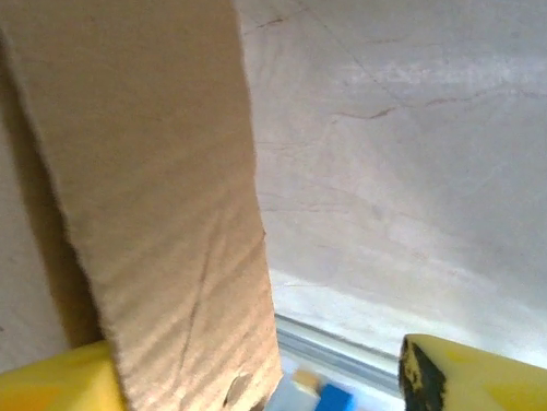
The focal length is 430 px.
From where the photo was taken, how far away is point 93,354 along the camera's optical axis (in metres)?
0.080

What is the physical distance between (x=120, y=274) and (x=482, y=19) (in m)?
0.121

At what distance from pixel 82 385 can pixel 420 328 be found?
10.11 inches

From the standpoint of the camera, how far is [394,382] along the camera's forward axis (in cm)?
36.0

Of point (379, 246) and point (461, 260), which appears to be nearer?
point (461, 260)

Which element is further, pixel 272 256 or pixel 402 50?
pixel 272 256

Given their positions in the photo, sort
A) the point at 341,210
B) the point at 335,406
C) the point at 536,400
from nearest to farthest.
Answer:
the point at 536,400 → the point at 341,210 → the point at 335,406

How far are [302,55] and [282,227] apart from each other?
13.4cm

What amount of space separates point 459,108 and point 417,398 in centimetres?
10.4

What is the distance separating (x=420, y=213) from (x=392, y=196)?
1.5cm

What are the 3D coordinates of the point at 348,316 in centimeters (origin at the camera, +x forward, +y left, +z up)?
(33.0, -5.7, -8.4)

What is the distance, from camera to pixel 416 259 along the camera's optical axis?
0.757ft

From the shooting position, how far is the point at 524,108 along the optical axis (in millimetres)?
140

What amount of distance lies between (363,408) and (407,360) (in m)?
0.433

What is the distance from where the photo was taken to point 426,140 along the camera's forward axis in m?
0.169

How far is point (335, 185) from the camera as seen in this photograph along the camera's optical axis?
0.717 feet

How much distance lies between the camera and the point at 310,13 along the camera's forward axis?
15.2cm

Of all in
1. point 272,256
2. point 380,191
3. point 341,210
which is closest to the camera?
point 380,191

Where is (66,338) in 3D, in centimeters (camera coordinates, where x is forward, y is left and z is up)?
(8.9, 4.4, -2.8)

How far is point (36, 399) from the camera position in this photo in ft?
0.222

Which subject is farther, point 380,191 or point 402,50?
point 380,191

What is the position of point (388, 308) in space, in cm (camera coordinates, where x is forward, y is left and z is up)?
(28.8, -7.6, -6.8)

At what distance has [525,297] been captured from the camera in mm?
209
